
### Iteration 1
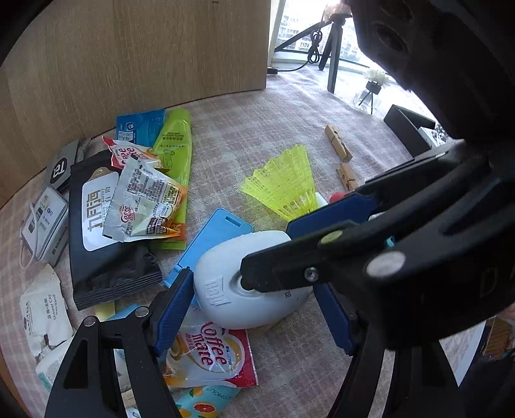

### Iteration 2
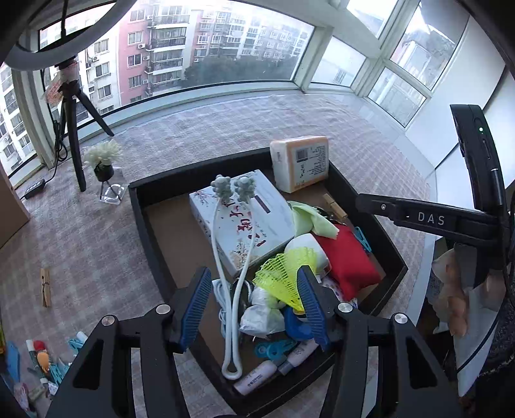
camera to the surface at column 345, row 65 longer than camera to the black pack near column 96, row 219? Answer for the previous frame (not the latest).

Yes.

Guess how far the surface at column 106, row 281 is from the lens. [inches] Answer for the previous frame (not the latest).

That's 4.2 in.


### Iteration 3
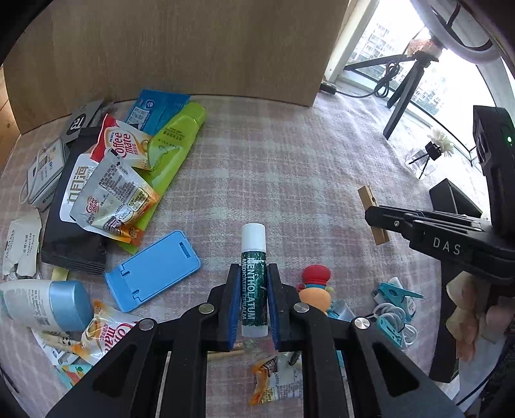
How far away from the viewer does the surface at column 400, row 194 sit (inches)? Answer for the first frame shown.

It's roughly 3.4 in from the lens.

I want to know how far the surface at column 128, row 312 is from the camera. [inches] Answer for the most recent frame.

Close to 4.7 in.

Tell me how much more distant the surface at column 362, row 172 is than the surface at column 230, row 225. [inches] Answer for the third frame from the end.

Just about 2.4 in.

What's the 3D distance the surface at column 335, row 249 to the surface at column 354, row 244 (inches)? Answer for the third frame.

Roughly 1.0 in in a straight line.

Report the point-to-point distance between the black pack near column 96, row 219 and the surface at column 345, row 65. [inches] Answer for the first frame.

27.2 in or so.

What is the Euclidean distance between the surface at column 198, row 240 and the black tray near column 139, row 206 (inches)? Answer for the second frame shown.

About 3.6 in.

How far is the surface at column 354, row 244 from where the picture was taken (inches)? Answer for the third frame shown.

The camera is 6.9 in from the surface at column 354, row 244.

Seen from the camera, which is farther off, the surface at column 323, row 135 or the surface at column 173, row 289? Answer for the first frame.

The surface at column 323, row 135 is farther.

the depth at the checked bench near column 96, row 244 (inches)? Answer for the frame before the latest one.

About 8.4 in from the camera.

